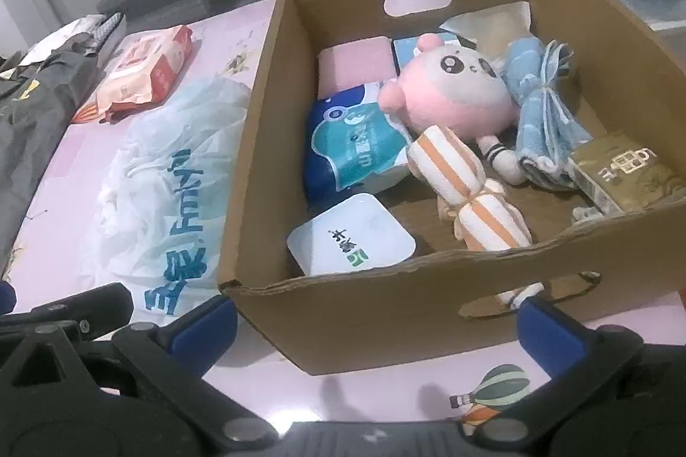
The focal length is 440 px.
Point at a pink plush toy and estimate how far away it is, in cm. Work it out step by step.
Location: (449, 86)
Edges: (406, 65), (503, 130)
Size in pixels = sqrt((503 - 406)^2 + (130 - 65)^2) = 117 px
Real size: about 9.2 cm
Distance = focal length * real size / size in pixels = 440 * 9.2 / 117 = 34.6 cm
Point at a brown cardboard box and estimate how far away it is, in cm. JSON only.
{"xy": [393, 315], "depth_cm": 21.0}
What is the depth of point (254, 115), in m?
0.275
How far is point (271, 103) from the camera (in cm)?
30.0
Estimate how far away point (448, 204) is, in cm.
28.2
